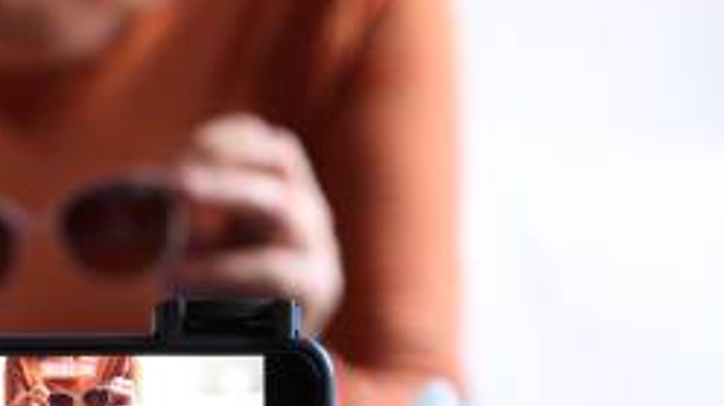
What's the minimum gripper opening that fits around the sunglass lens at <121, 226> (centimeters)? Approximately 5 centimeters.
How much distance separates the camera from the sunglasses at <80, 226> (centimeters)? Approximately 159 centimeters.
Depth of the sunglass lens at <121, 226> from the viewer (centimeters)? Approximately 160 centimeters.
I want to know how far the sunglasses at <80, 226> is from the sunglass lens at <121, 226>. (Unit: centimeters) Approximately 2 centimeters.
